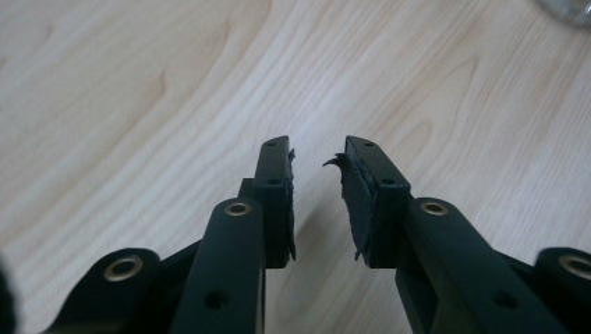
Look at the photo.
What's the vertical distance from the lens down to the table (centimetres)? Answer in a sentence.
It's 12.3 cm up.

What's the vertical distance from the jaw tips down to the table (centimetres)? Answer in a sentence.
The drop is 2.1 cm.

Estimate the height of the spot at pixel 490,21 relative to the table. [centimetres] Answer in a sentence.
It's 0.0 cm up.

